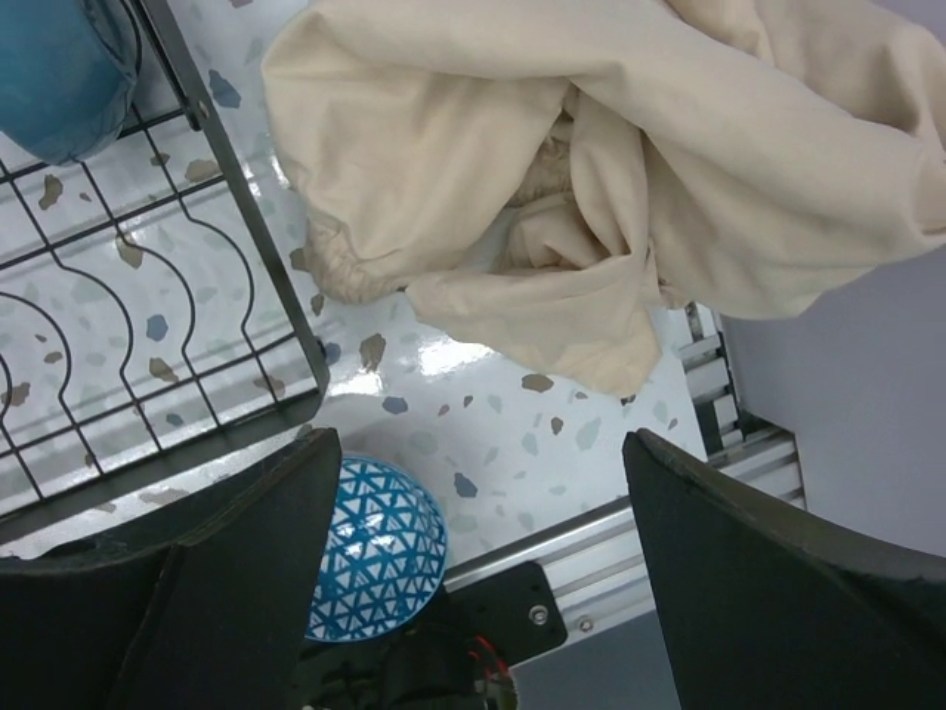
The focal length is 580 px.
- left or right of the gripper, the dish rack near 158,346?
- left
- how far till the fingertips are even with the plain blue bowl near 70,52
- about 14.8 centimetres
- How far are the pincers' tips from the beige cloth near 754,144?
- about 14.8 centimetres
- Project the fingertip-to-dish rack vector onto the approach axis: how long is it?
- about 14.3 centimetres
- If the gripper were to line up with the blue-white patterned bowl near 386,548, would it shift left or right?
- left
